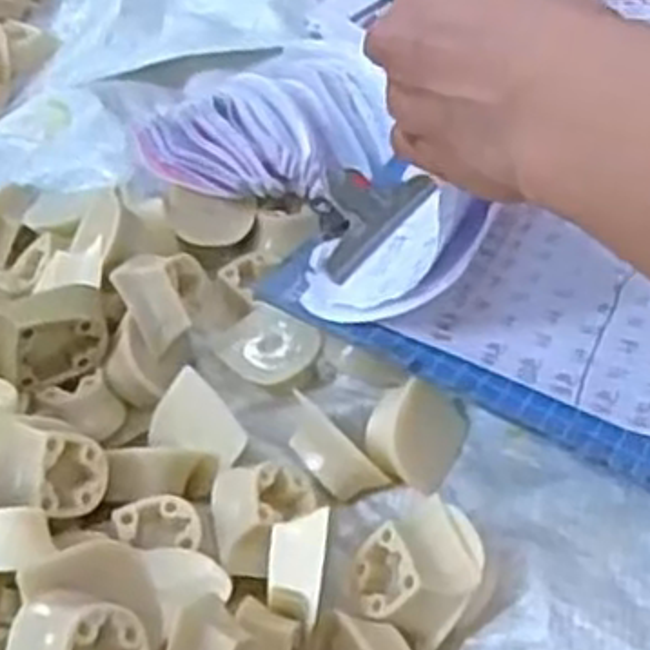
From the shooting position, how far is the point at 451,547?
0.44 metres

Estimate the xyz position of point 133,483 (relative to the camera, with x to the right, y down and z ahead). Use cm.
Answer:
(-7.4, 6.1, 47.1)

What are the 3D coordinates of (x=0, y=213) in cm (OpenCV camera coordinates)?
(-16.0, -5.6, 59.6)

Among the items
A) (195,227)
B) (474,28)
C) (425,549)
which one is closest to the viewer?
(474,28)

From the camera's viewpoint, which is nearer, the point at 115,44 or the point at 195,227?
the point at 195,227

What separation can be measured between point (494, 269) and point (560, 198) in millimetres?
252

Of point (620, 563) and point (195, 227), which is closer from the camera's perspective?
point (620, 563)

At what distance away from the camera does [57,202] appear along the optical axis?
62.5 cm

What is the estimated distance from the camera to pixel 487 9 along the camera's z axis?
0.33m

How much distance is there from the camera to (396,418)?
1.599 feet

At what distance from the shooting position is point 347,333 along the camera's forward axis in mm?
508

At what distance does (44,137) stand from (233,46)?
5.85 inches

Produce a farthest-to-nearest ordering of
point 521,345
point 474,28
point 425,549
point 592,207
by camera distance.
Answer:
point 521,345, point 425,549, point 474,28, point 592,207

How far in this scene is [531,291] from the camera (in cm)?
53.3

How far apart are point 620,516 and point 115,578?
20.7 cm

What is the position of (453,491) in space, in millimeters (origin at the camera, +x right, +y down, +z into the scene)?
(52, 67, 493)

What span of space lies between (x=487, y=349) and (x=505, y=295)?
3.6 cm

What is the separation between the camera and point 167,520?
0.46m

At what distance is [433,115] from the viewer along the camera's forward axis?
353mm

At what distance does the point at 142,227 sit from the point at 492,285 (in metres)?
0.16

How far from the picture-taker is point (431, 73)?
0.35m

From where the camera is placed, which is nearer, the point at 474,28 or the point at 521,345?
the point at 474,28

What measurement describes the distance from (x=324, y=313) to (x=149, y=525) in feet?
0.38
